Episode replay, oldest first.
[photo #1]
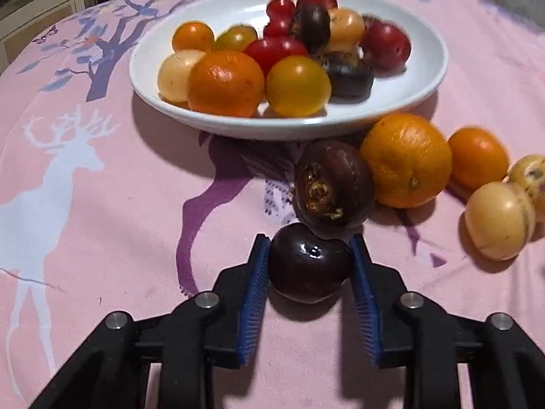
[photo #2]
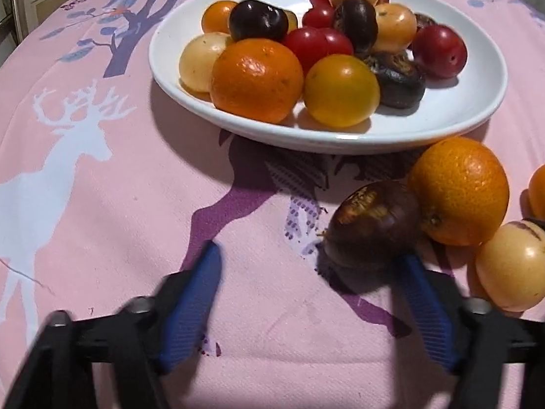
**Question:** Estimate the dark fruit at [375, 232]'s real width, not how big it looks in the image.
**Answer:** I'd put it at 4.0 centimetres.

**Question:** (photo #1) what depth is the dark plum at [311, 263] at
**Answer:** That's 10.6 centimetres.

